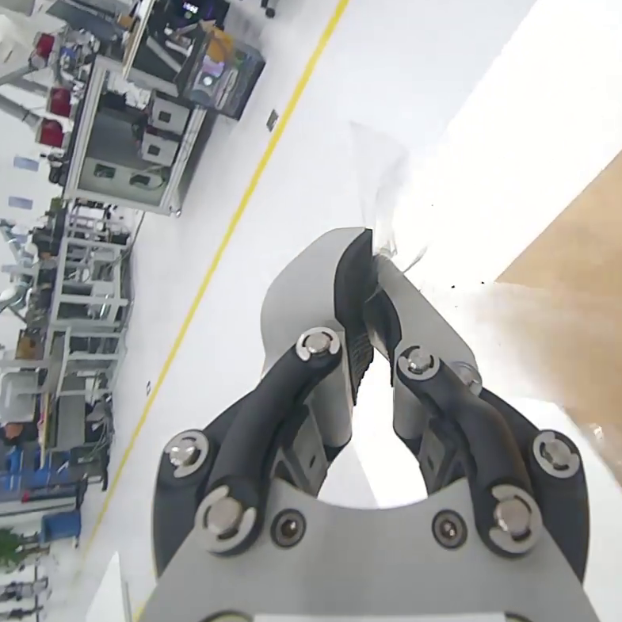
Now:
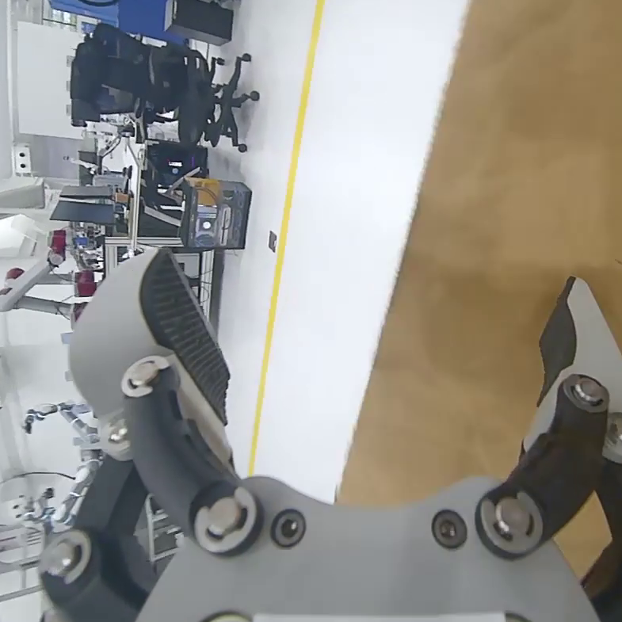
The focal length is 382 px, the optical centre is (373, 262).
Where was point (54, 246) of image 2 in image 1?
[39, 47]
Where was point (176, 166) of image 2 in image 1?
[190, 11]
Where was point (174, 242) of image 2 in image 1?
[168, 88]
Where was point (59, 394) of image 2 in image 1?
[0, 211]
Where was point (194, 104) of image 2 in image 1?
out of view
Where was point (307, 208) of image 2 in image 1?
[319, 96]
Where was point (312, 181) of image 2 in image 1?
[334, 70]
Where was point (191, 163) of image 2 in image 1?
[207, 12]
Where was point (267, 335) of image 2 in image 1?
[237, 213]
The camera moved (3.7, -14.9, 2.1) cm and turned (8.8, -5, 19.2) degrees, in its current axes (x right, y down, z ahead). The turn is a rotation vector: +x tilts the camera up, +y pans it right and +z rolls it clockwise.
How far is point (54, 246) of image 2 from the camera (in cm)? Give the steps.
Same point in image 1: (39, 47)
Lens distortion: too large to triangulate
Depth ≈ 289.6 cm
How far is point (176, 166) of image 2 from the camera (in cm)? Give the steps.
Same point in image 1: (190, 11)
Lens distortion: too large to triangulate
Depth ≈ 360.2 cm
